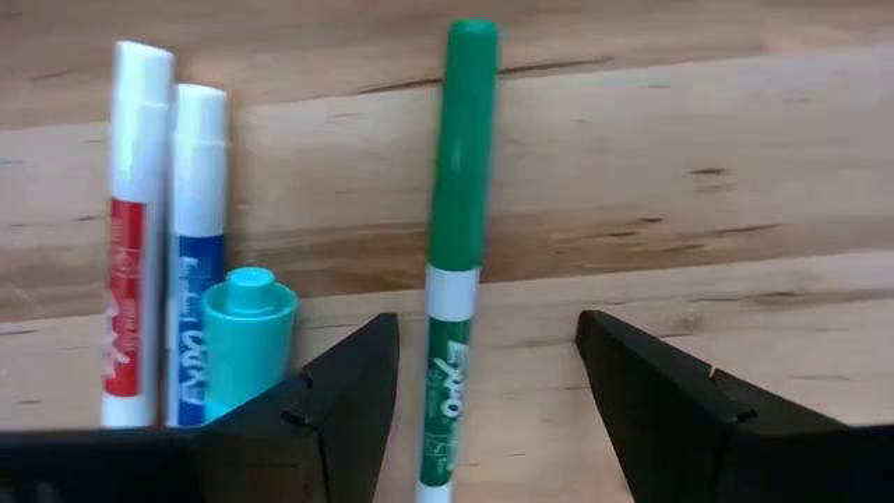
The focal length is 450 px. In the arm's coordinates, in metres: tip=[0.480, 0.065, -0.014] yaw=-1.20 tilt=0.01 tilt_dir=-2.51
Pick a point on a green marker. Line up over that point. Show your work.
Green marker: pixel (461, 211)
Going straight down, the gripper lands at: (497, 331)
Gap right in the image ≈ -0.009 m
Gap up in the image ≈ 0.034 m
Image right, in the arm's axes = (cos(yaw), sin(yaw)) = (cos(-1.20), sin(-1.20)) = (0.362, -0.932)
Image up, in the arm's axes = (-sin(yaw), cos(yaw)) = (0.932, 0.362)
Move = gap right × image right + gap up × image up = -0.009 × (0.362, -0.932) + 0.034 × (0.932, 0.362) = (0.028, 0.021) m
Goal = tip + move = (0.480, 0.065) + (0.028, 0.021) = (0.508, 0.086) m
Length of the move = √(0.028² + 0.021²) = 0.035 m
Lined up before the move (within 0.02 m)? 0.035 ≥ 0.02, so no
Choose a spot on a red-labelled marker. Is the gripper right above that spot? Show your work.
Red-labelled marker: pixel (137, 224)
Going straight down, the gripper lands at: (497, 331)
Gap right in the image ≈ -0.069 m
Gap up in the image ≈ 0.031 m
Image right, in the arm's axes = (cos(yaw), sin(yaw)) = (cos(-1.20), sin(-1.20)) = (0.362, -0.932)
Image up, in the arm's axes = (-sin(yaw), cos(yaw)) = (0.932, 0.362)
Move = gap right × image right + gap up × image up = -0.069 × (0.362, -0.932) + 0.031 × (0.932, 0.362) = (0.004, 0.076) m
Goal = tip + move = (0.480, 0.065) + (0.004, 0.076) = (0.484, 0.141) m
Length of the move = √(0.004² + 0.076²) = 0.076 m
Lined up (within 0.02 m)? 0.076 ≥ 0.02, so no
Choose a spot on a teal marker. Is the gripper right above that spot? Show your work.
Teal marker: pixel (252, 315)
Going straight down, the gripper lands at: (497, 331)
Gap right in the image ≈ -0.049 m
Gap up in the image ≈ 0.016 m
Image right, in the arm's axes = (cos(yaw), sin(yaw)) = (cos(-1.20), sin(-1.20)) = (0.362, -0.932)
Image up, in the arm's axes = (-sin(yaw), cos(yaw)) = (0.932, 0.362)
Move = gap right × image right + gap up × image up = -0.049 × (0.362, -0.932) + 0.016 × (0.932, 0.362) = (-0.003, 0.051) m
Goal = tip + move = (0.480, 0.065) + (-0.003, 0.051) = (0.477, 0.116) m
Length of the move = √((-0.003)² + 0.051²) = 0.051 m
Lined up (within 0.02 m)? 0.051 ≥ 0.02, so no
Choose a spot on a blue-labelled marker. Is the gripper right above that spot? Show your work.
Blue-labelled marker: pixel (196, 238)
Going straight down, the gripper lands at: (497, 331)
Gap right in the image ≈ -0.058 m
Gap up in the image ≈ 0.029 m
Image right, in the arm's axes = (cos(yaw), sin(yaw)) = (cos(-1.20), sin(-1.20)) = (0.362, -0.932)
Image up, in the arm's axes = (-sin(yaw), cos(yaw)) = (0.932, 0.362)
Move = gap right × image right + gap up × image up = -0.058 × (0.362, -0.932) + 0.029 × (0.932, 0.362) = (0.006, 0.065) m
Goal = tip + move = (0.480, 0.065) + (0.006, 0.065) = (0.486, 0.130) m
Length of the move = √(0.006² + 0.065²) = 0.065 m
Lined up (within 0.02 m)? 0.065 ≥ 0.02, so no
